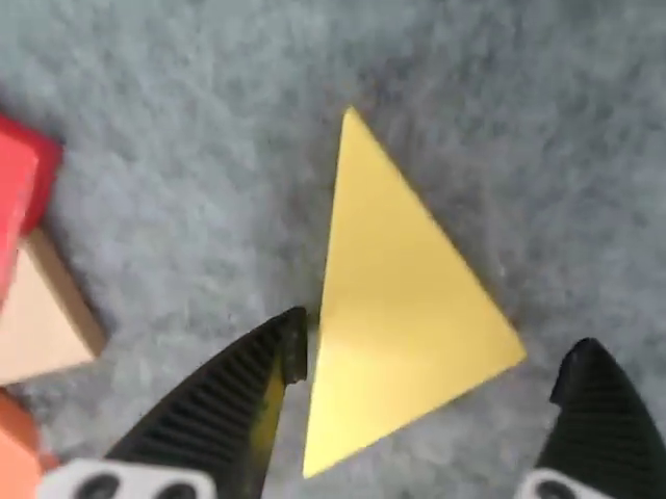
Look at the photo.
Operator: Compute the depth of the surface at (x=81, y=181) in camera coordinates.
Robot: about 112 mm
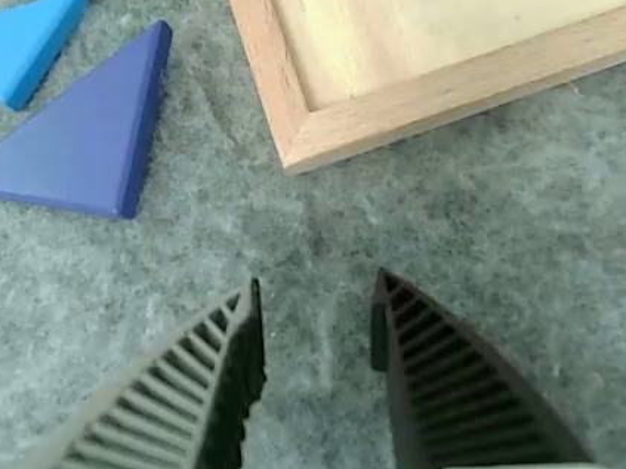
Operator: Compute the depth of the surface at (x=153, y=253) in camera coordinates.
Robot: about 151 mm
